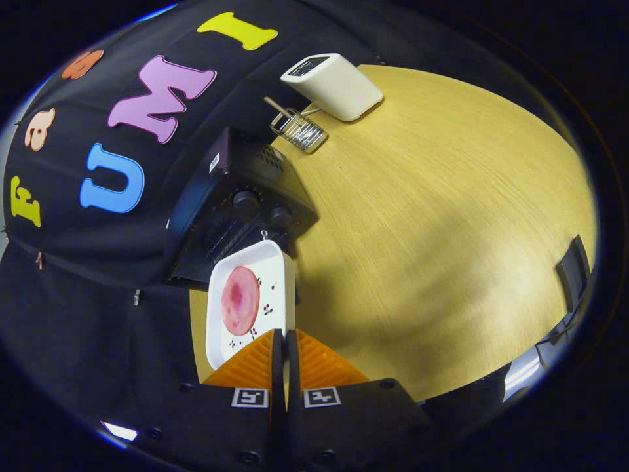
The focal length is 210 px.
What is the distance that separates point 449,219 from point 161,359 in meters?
1.154

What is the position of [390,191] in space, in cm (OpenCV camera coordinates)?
(11.7, -7.7, 30.9)

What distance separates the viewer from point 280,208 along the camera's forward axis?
0.312m

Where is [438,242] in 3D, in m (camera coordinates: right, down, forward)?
(0.155, 0.008, 0.236)

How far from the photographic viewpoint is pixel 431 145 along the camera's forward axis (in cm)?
27.7

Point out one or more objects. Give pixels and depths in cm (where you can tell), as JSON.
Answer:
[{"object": "white box", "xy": [333, 84]}, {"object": "wooden counter", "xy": [439, 229], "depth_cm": 24.0}, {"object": "white square plate", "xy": [282, 275]}, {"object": "small wire rack", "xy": [301, 130]}]

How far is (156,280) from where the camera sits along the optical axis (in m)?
0.831

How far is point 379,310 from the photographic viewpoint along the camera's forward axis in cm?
25.7

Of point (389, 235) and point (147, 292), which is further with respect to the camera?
point (147, 292)

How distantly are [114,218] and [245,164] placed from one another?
875 mm

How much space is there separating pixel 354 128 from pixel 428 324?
438 mm

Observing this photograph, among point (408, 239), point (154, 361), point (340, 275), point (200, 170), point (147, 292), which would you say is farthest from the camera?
point (147, 292)

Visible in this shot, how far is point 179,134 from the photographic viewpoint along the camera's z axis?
0.585 m

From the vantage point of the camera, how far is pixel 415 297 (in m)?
0.232

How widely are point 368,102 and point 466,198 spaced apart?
0.287 metres

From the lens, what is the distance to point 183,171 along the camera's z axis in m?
0.695

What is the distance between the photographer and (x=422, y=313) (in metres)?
0.217

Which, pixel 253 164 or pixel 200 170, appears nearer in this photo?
pixel 253 164
